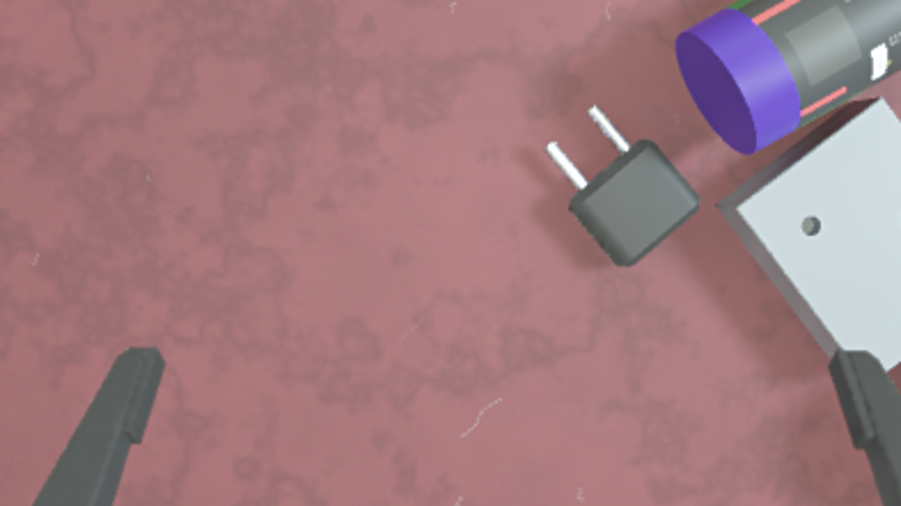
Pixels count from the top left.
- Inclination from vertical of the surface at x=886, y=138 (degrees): 90 degrees
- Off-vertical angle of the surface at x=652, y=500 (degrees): 90 degrees
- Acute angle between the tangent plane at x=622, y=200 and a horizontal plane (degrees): 0 degrees
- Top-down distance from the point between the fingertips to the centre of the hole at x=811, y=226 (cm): 11.0 centimetres
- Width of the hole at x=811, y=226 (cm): 0.6 centimetres
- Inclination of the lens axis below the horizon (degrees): 84 degrees
